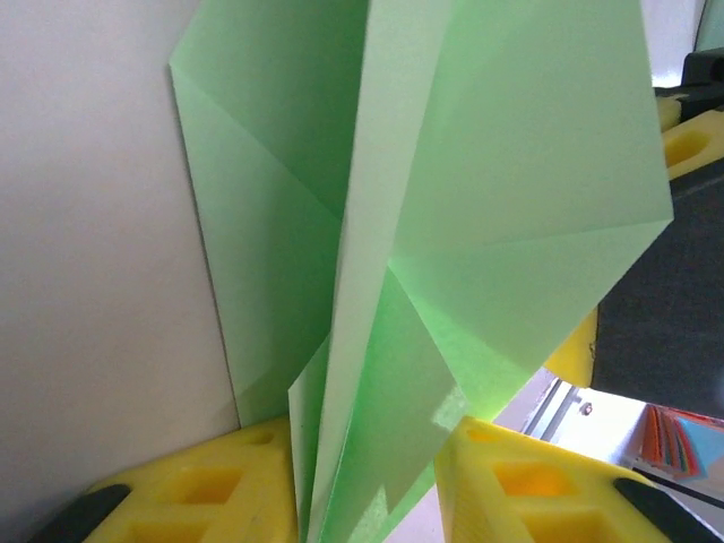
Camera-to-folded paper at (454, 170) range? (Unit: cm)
6.9 centimetres
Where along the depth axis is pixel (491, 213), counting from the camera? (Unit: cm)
7.2 centimetres
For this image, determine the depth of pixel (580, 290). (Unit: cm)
7.5 centimetres
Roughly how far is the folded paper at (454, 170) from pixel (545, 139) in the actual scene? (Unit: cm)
1.5 centimetres
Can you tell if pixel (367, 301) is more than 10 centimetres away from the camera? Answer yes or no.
No
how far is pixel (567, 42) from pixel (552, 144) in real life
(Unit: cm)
1.4 centimetres
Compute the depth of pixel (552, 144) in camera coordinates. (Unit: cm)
6.9 centimetres
